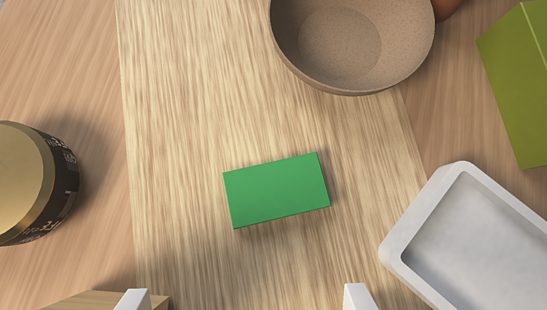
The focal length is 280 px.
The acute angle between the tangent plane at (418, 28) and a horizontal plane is 64°.
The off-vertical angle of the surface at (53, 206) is 0°.
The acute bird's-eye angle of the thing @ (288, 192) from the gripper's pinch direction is 12°.
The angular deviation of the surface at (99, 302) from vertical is 0°.
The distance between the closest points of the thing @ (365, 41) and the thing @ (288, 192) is 4 centimetres.
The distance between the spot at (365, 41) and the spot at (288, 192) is 15 centimetres.
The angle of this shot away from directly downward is 13°.
